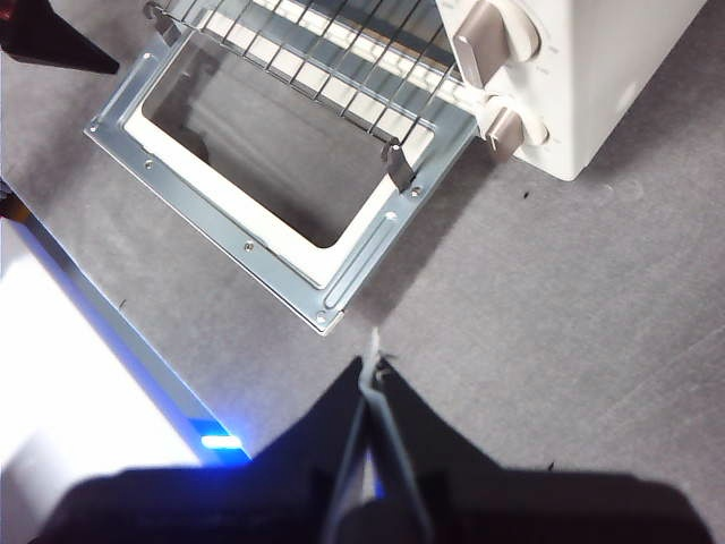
Query: Need depth of the lowered door at (x=380, y=232) from the camera.
Result: approximately 340 millimetres
Query: Could you estimate how much farther the spot at (x=544, y=112) is from the camera than the spot at (x=534, y=512)?
Result: approximately 184 millimetres
Query: How far away does the spot at (x=340, y=211) sit from the point where this was shot?
Result: approximately 384 millimetres
Query: Assess if the spot at (x=86, y=330) is at a larger distance from the camera than the spot at (x=290, y=509).
Result: yes
Query: Please report the distance between the lens and the spot at (x=409, y=302).
Result: approximately 349 millimetres
Query: Find the distance between the spot at (x=343, y=132) and the camera.
Result: approximately 397 millimetres
Query: How far from the spot at (x=290, y=509) is the lowered door at (x=380, y=232)?
Result: approximately 291 millimetres
